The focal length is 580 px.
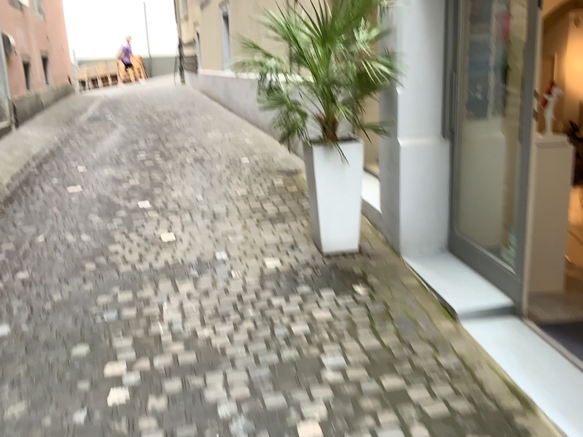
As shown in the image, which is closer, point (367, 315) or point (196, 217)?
point (367, 315)

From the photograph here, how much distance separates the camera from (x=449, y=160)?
3500 millimetres

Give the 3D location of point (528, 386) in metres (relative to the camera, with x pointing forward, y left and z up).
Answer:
(2.25, -0.90, -0.64)

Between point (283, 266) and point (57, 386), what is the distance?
1.48 m

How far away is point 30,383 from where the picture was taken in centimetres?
243

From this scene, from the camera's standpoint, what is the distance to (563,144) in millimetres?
2994

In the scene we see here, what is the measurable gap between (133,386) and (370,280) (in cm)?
147

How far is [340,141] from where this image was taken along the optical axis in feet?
11.3

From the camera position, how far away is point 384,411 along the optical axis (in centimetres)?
217

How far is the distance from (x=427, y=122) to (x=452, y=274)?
2.97 ft

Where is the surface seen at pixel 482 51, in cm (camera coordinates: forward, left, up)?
(343, -113, 99)

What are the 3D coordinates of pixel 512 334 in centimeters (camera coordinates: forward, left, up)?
(267, -100, -53)

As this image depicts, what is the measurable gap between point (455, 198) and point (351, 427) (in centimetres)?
195

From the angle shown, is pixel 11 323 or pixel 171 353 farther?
pixel 11 323

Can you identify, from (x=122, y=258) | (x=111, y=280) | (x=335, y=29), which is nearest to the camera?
(x=335, y=29)

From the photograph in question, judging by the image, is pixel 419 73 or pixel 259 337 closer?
pixel 259 337

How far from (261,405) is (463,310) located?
1168 millimetres

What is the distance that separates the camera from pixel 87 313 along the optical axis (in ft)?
9.87

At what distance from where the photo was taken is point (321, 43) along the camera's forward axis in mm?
3189

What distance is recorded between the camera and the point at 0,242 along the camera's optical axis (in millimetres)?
4058

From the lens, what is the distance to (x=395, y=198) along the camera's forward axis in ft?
12.1

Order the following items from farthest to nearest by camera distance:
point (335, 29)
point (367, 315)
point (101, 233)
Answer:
point (101, 233)
point (335, 29)
point (367, 315)

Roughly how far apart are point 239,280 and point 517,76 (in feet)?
6.53
